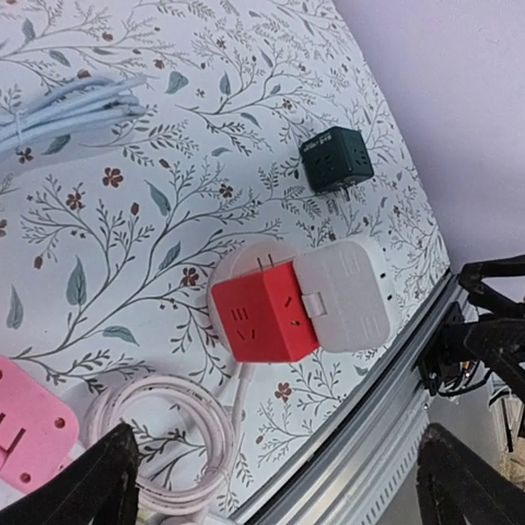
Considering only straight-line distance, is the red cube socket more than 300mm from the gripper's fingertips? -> No.
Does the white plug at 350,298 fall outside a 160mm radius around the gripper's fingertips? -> No.
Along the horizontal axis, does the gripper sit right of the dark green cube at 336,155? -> No.
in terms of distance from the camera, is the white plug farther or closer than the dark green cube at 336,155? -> Closer.
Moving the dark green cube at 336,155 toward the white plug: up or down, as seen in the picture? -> Down.
